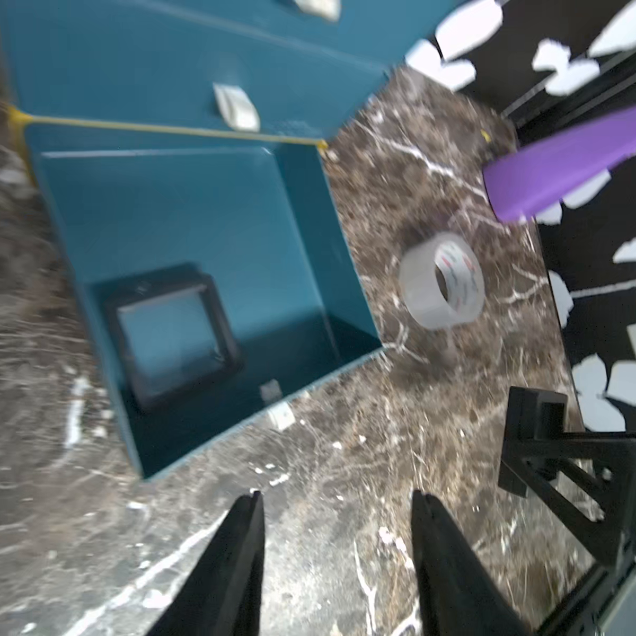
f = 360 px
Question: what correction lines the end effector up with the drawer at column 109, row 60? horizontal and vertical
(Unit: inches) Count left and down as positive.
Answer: [4.0, -4.3]

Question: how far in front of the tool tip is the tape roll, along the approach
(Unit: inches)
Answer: 11.0

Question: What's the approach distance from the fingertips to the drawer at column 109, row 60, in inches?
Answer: 4.8

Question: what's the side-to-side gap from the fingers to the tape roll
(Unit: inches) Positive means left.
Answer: -4.0

